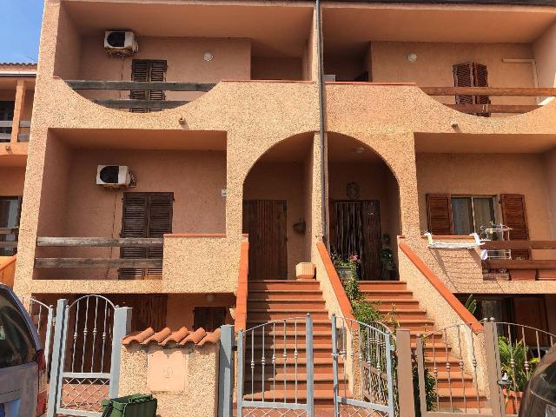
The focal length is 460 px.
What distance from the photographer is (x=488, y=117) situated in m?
12.3

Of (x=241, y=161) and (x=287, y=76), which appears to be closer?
(x=241, y=161)

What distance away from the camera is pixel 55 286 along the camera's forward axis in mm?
10641

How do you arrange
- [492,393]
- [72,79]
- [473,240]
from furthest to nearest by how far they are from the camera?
[72,79], [473,240], [492,393]

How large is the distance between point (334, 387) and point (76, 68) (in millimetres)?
11947

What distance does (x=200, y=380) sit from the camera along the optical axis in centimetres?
574

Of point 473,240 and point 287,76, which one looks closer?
point 473,240

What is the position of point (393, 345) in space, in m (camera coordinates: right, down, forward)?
(1.46, 1.73, 5.83)

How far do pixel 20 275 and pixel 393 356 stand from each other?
8875 mm

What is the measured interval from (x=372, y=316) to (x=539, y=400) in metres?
5.66

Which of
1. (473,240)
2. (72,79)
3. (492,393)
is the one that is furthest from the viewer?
(72,79)

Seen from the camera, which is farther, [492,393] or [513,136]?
[513,136]

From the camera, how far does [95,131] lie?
11703mm

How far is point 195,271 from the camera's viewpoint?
1064 cm

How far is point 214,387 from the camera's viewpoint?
5.72 metres

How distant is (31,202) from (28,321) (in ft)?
27.0

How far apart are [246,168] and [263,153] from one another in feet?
1.95

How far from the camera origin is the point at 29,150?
1117 centimetres

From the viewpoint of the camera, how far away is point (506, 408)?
6605 millimetres

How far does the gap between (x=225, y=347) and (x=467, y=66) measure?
39.4 feet

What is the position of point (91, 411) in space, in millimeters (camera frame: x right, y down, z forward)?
(-2430, 2645, 6008)

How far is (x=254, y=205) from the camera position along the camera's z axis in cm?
1389

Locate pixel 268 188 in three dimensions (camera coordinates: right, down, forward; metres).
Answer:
(-0.30, -0.59, 13.99)
